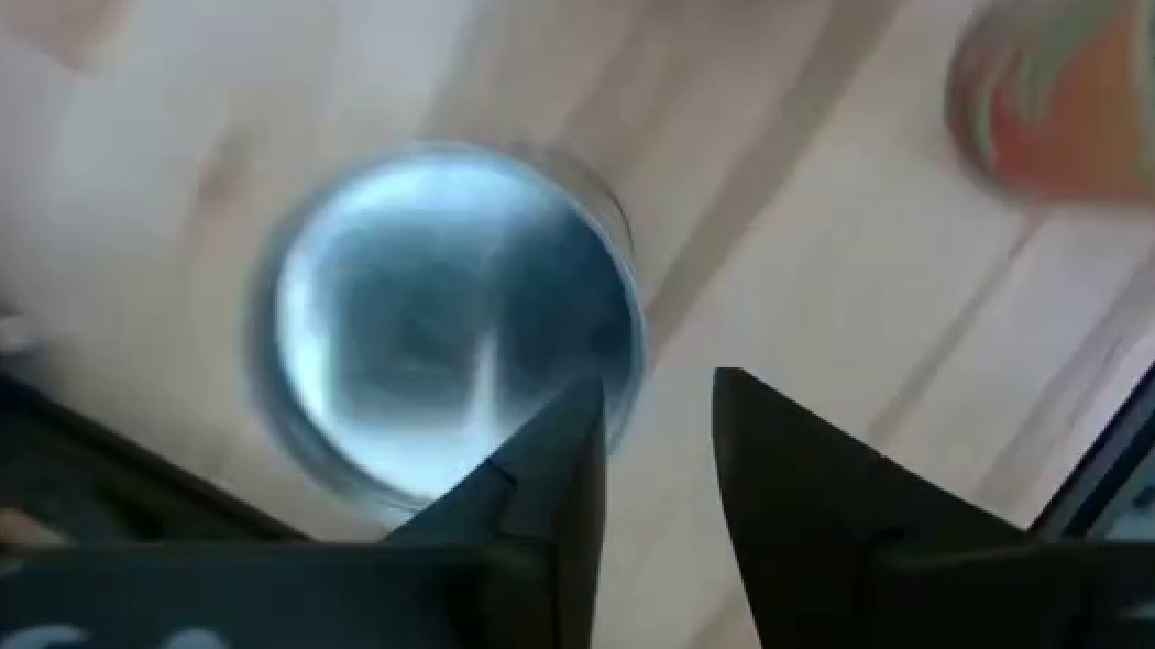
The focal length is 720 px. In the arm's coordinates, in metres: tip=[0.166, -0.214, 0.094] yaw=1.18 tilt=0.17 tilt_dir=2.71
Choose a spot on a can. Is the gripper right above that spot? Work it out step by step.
Can: at (1120, 71)
Going straight down, the gripper lands at: (624, 277)
Error right in the image ≈ 0.093 m
Error up in the image ≈ 0.052 m
Image right, in the arm's axes = (cos(yaw), sin(yaw)) = (cos(1.18), sin(1.18)) = (0.381, 0.925)
Image up, in the arm's axes = (-sin(yaw), cos(yaw)) = (-0.925, 0.381)
Move = error right × image right + error up × image up = 0.093 × (0.381, 0.925) + 0.052 × (-0.925, 0.381) = (-0.013, 0.106) m
Target = tip + move = (0.166, -0.214) + (-0.013, 0.106) = (0.153, -0.108) m
Length of the move = √((-0.013)² + 0.106²) = 0.107 m
Lined up (within 0.02 m)? 0.107 ≥ 0.02, so no
